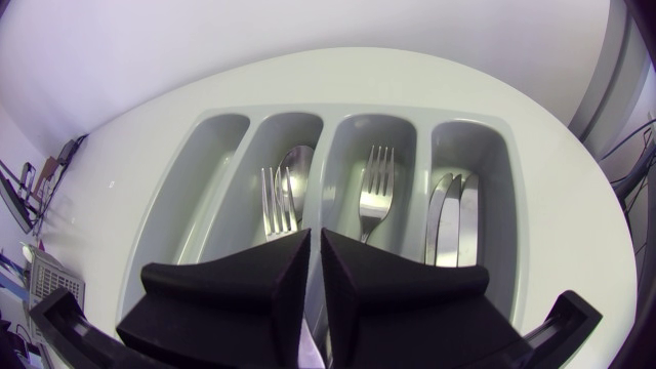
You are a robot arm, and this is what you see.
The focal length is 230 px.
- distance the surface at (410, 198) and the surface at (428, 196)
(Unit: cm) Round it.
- A straight line from the surface at (410, 198) to the surface at (428, 196) would be 1 cm long.
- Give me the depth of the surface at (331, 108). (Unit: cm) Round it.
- In this image, the depth of the surface at (331, 108) is roughly 17 cm.
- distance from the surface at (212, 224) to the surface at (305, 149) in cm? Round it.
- Measured point to point, the surface at (212, 224) and the surface at (305, 149) are 10 cm apart.
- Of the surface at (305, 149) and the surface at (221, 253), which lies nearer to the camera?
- The surface at (305, 149) and the surface at (221, 253) differ in depth, and the closer of them is the surface at (221, 253).
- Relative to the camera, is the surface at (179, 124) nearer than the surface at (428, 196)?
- No
